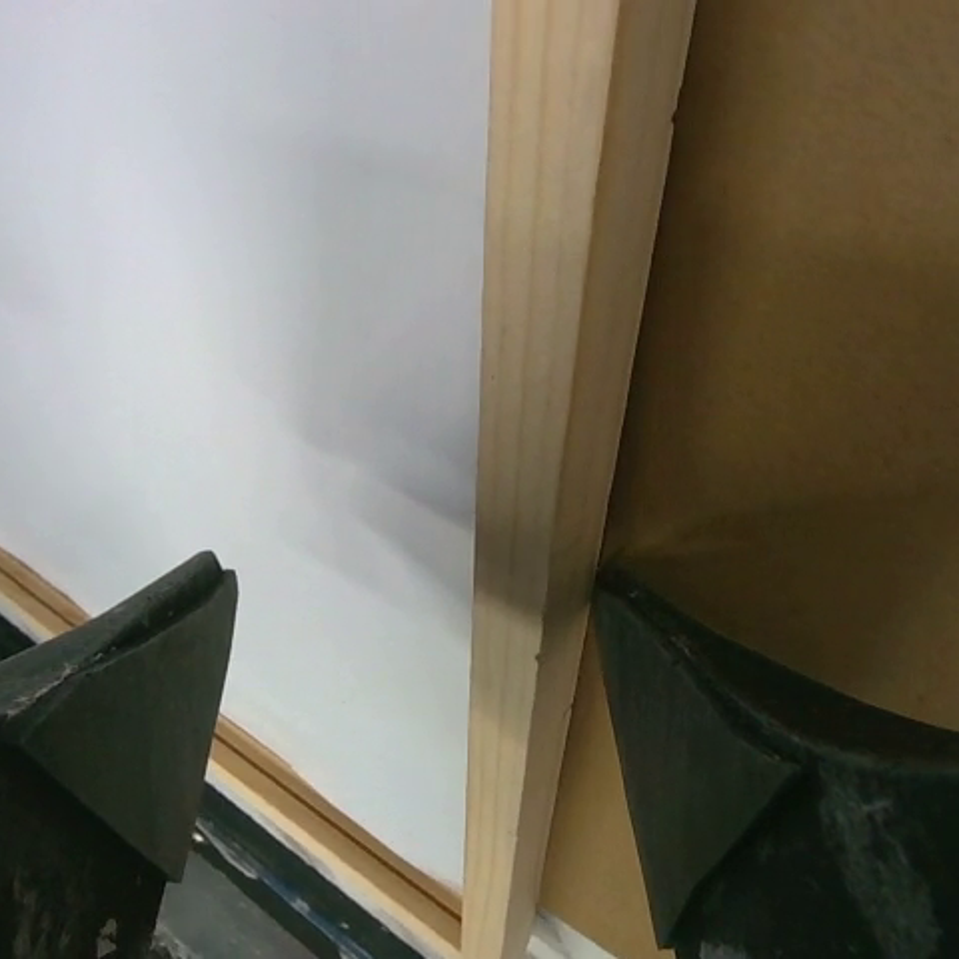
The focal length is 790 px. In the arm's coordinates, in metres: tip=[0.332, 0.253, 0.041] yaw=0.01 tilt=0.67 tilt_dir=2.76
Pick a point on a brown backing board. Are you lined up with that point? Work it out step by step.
Brown backing board: pixel (878, 302)
Going straight down, the gripper lands at: (466, 537)
Gap right in the picture ~ 0.061 m
Gap up in the picture ~ 0.065 m
Picture right, in the arm's axes = (cos(yaw), sin(yaw)) = (cos(0.01), sin(0.01)) = (1.000, 0.010)
Picture up, in the arm's axes = (-sin(yaw), cos(yaw)) = (-0.010, 1.000)
Move = gap right * picture right + gap up * picture up = 0.061 * (1.000, 0.010) + 0.065 * (-0.010, 1.000) = (0.060, 0.066) m
New position = tip + move = (0.332, 0.253) + (0.060, 0.066) = (0.392, 0.319) m
Length of the move = sqrt(0.060**2 + 0.066**2) = 0.089 m
Lined up (within 0.02 m)? 0.089 >= 0.02, so no
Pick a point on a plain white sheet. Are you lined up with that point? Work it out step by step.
Plain white sheet: pixel (196, 262)
Going straight down, the gripper lands at: (466, 537)
Gap right in the picture ~ -0.071 m
Gap up in the picture ~ 0.044 m
Picture right, in the arm's axes = (cos(yaw), sin(yaw)) = (cos(0.01), sin(0.01)) = (1.000, 0.010)
Picture up, in the arm's axes = (-sin(yaw), cos(yaw)) = (-0.010, 1.000)
Move = gap right * picture right + gap up * picture up = -0.071 * (1.000, 0.010) + 0.044 * (-0.010, 1.000) = (-0.071, 0.043) m
New position = tip + move = (0.332, 0.253) + (-0.071, 0.043) = (0.261, 0.296) m
Length of the move = sqrt((-0.071)**2 + 0.043**2) = 0.083 m
Lined up (within 0.02 m)? 0.083 >= 0.02, so no
